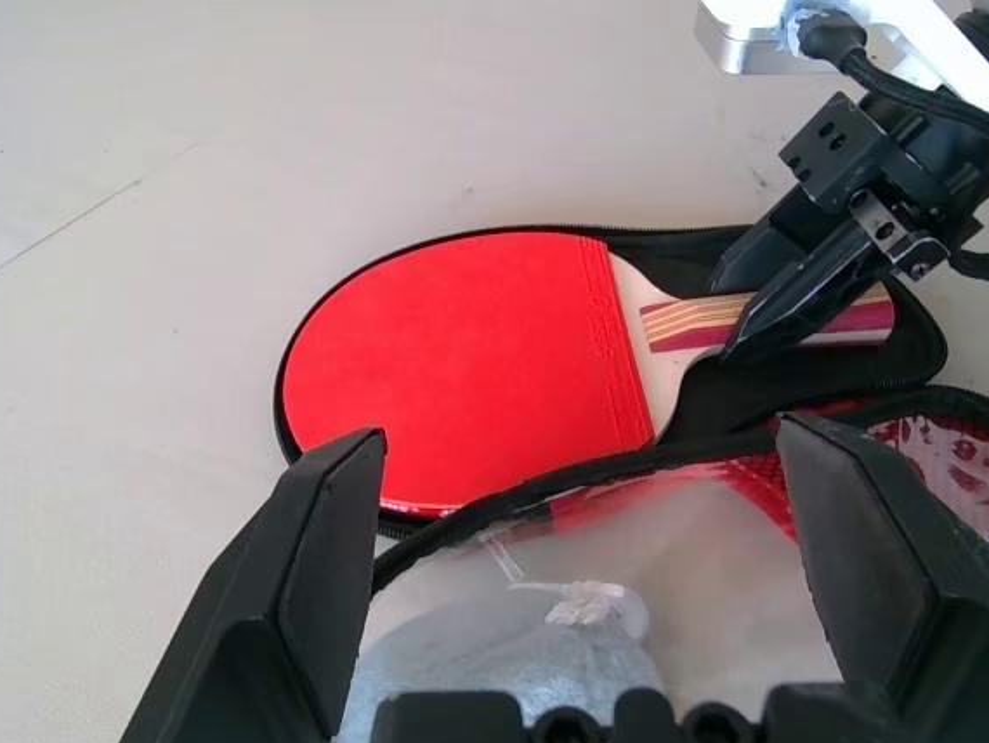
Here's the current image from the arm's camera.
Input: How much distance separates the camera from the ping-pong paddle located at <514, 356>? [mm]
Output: 291 millimetres.
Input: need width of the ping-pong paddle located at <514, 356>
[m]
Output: 0.180 metres.
